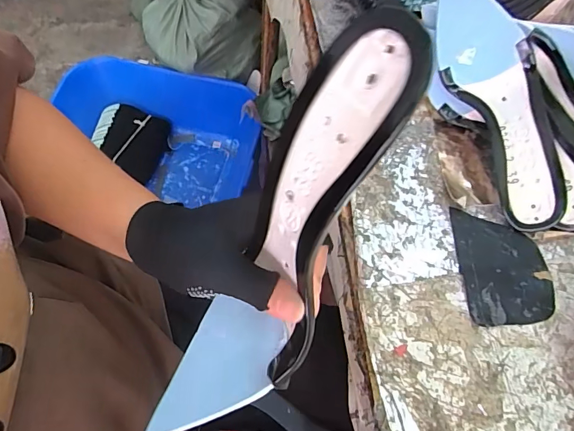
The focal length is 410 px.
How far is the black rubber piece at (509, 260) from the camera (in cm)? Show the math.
Endpoints: (487, 220), (487, 327)
True size ≈ 9.7 cm
Size in pixels = 327 − 220 = 107 px
Distance = focal length × true size / size in pixels = 410 × 9.7 / 107 = 37.2 cm
